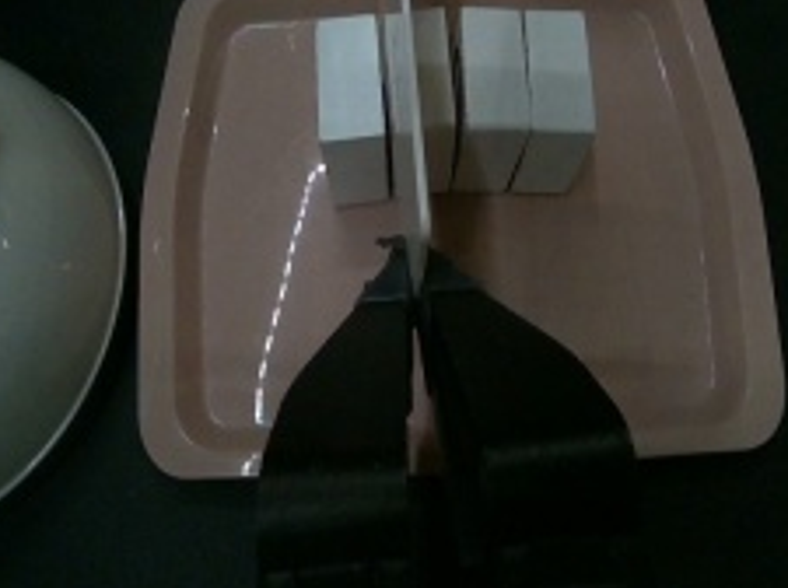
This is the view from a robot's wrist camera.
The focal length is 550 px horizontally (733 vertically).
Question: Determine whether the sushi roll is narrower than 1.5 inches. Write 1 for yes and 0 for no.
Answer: 1

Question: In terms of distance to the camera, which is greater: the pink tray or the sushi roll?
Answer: It's the pink tray.

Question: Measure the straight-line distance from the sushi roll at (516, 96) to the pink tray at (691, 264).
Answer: Just about 3.3 inches.

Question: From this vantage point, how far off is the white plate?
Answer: 6.1 inches, roughly.

